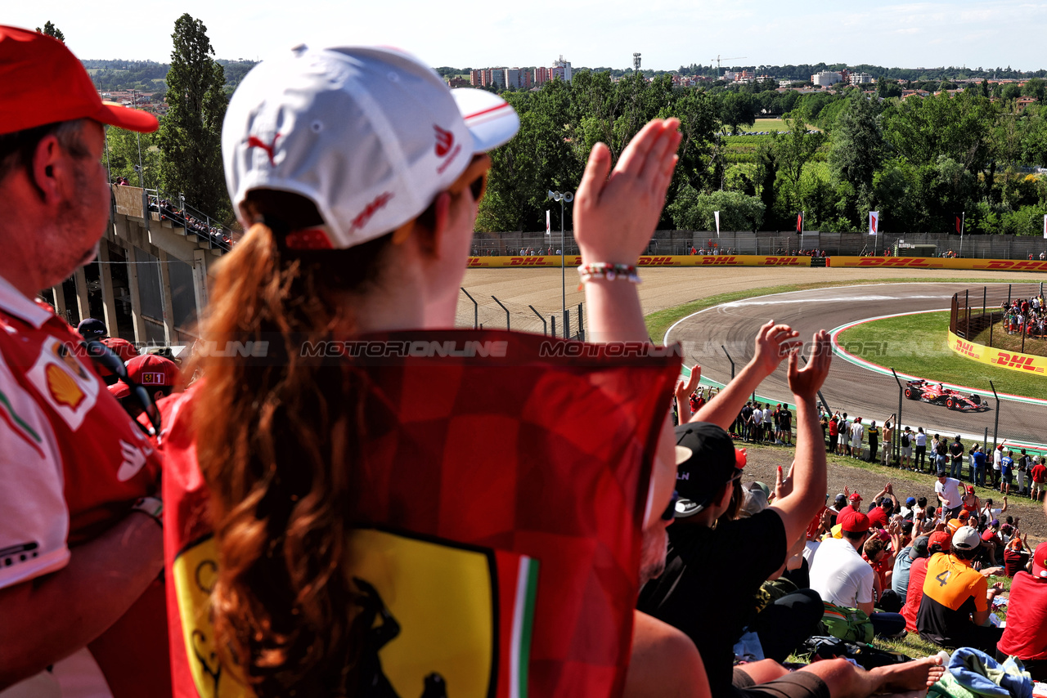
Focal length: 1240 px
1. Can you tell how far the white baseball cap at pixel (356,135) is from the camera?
111.3 cm.
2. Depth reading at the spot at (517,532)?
110.9 cm.
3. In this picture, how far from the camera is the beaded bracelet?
114.2 cm.
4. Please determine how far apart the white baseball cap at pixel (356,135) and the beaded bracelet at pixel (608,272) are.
26.1 cm.
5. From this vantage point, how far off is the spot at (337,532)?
110.7 cm.
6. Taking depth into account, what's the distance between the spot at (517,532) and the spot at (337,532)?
16.1 cm.
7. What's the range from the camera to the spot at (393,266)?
112.1 cm.
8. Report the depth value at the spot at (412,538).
111.0 cm.
